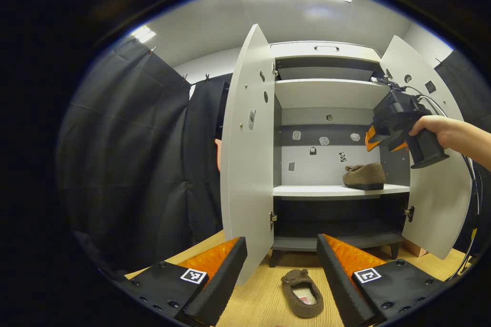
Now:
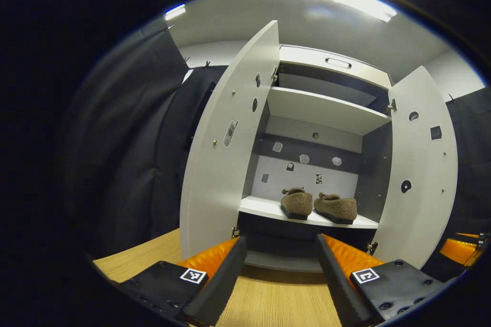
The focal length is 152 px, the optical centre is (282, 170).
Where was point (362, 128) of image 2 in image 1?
[370, 101]
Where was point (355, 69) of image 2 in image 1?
[344, 51]
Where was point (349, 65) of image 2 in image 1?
[337, 48]
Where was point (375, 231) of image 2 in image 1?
[408, 195]
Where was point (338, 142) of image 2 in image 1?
[352, 119]
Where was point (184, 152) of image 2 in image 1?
[210, 160]
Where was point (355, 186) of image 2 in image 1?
[378, 157]
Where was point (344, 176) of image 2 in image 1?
[366, 150]
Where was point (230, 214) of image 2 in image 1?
[266, 199]
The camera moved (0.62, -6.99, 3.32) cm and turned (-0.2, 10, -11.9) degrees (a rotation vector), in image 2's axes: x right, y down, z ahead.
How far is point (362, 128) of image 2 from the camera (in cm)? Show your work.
Match in image 1: (370, 101)
Lens distortion: too large to triangulate
Estimated depth ≈ 62.2 cm
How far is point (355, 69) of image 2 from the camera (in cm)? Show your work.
Match in image 1: (344, 51)
Lens distortion: too large to triangulate
Estimated depth ≈ 46.8 cm
